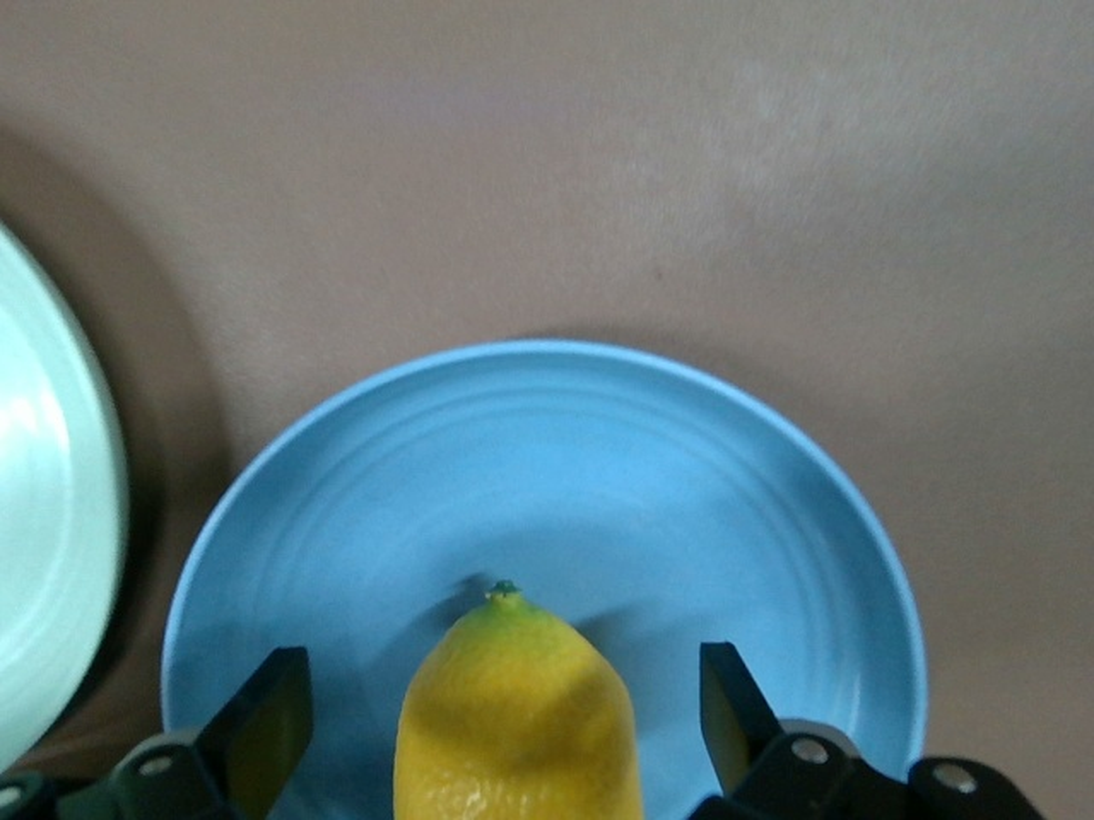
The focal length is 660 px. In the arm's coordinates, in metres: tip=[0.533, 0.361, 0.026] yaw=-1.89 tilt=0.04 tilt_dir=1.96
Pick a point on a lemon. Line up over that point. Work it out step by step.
Lemon: pixel (511, 716)
Going straight down, the gripper lands at: (507, 653)
Gap right in the picture ≈ 0.003 m
Gap up in the picture ≈ -0.002 m
Picture right, in the arm's axes = (cos(yaw), sin(yaw)) = (cos(-1.89), sin(-1.89)) = (-0.314, -0.949)
Picture up, in the arm's axes = (-sin(yaw), cos(yaw)) = (0.949, -0.314)
Move = gap right × picture right + gap up × picture up = 0.003 × (-0.314, -0.949) + (-0.002) × (0.949, -0.314) = (-0.003, -0.002) m
New position = tip + move = (0.533, 0.361) + (-0.003, -0.002) = (0.530, 0.359) m
Length of the move = √((-0.003)² + (-0.002)²) = 0.004 m
Already lined up (within 0.02 m)? 0.004 < 0.02, so yes
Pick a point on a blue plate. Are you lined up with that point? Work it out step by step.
Blue plate: pixel (547, 462)
Going straight down, the gripper lands at: (507, 653)
Gap right in the picture ≈ 0.011 m
Gap up in the picture ≈ 0.045 m
Picture right, in the arm's axes = (cos(yaw), sin(yaw)) = (cos(-1.89), sin(-1.89)) = (-0.314, -0.949)
Picture up, in the arm's axes = (-sin(yaw), cos(yaw)) = (0.949, -0.314)
Move = gap right × picture right + gap up × picture up = 0.011 × (-0.314, -0.949) + 0.045 × (0.949, -0.314) = (0.039, -0.025) m
New position = tip + move = (0.533, 0.361) + (0.039, -0.025) = (0.572, 0.336) m
Length of the move = √(0.039² + (-0.025)²) = 0.046 m
Lined up (within 0.02 m)? 0.046 ≥ 0.02, so no
